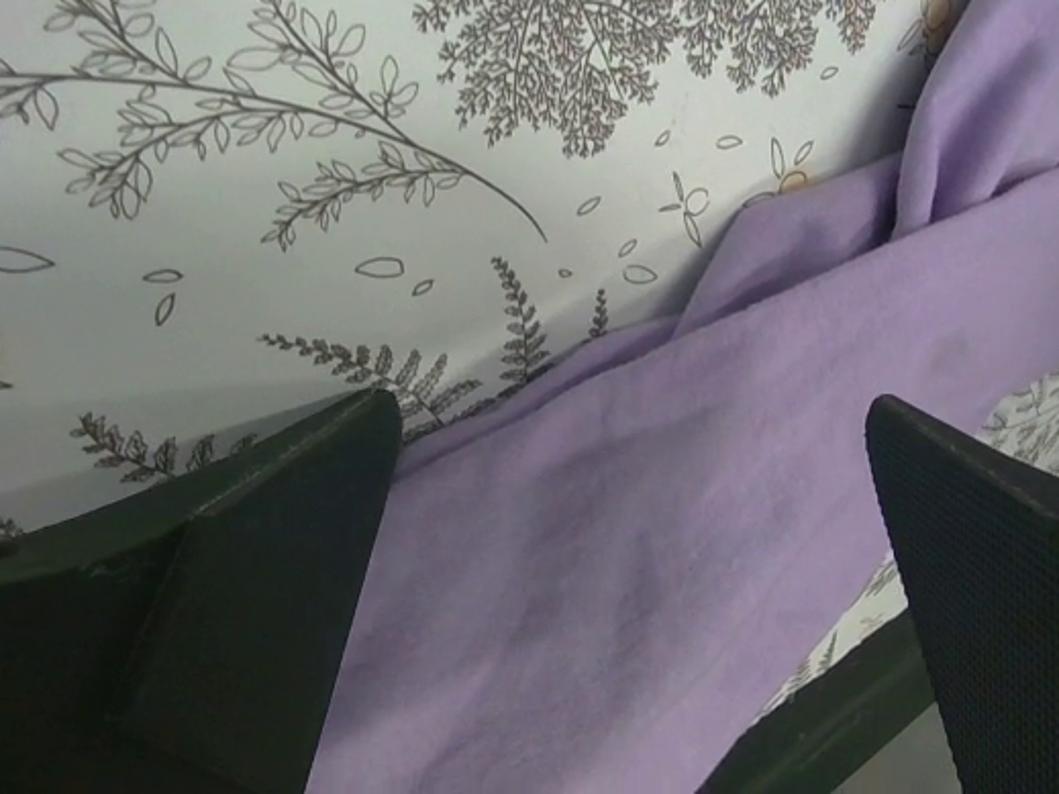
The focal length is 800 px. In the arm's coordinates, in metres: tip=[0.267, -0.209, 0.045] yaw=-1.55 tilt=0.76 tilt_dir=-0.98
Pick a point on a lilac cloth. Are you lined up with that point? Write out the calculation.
Lilac cloth: pixel (611, 560)
Going straight down, the gripper lands at: (541, 345)
Gap right in the image ≈ 0.004 m
Gap up in the image ≈ -0.051 m
Image right, in the arm's axes = (cos(yaw), sin(yaw)) = (cos(-1.55), sin(-1.55)) = (0.021, -1.000)
Image up, in the arm's axes = (-sin(yaw), cos(yaw)) = (1.000, 0.021)
Move = gap right * image right + gap up * image up = 0.004 * (0.021, -1.000) + (-0.051) * (1.000, 0.021) = (-0.051, -0.005) m
New position = tip + move = (0.267, -0.209) + (-0.051, -0.005) = (0.216, -0.214) m
Length of the move = sqrt((-0.051)^2 + (-0.005)^2) = 0.051 m
Lined up (within 0.02 m)? 0.051 >= 0.02, so no
